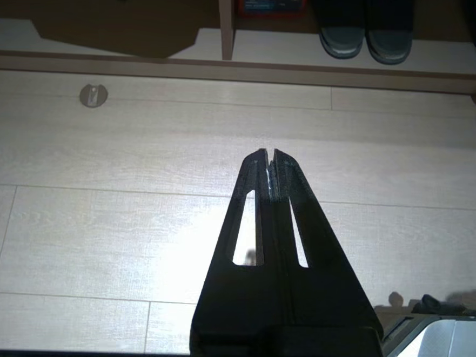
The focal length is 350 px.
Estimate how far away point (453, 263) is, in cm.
65.4
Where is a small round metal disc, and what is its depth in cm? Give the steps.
Location: (94, 93)
Edges: (80, 96), (107, 96)
Span in the image = 107 - 80 = 27 px
Physical span: about 5.8 cm
Depth = focal length * physical span / span in the image = 350 * 5.8 / 27 = 75.2 cm
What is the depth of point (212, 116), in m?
0.728
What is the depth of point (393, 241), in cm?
66.3
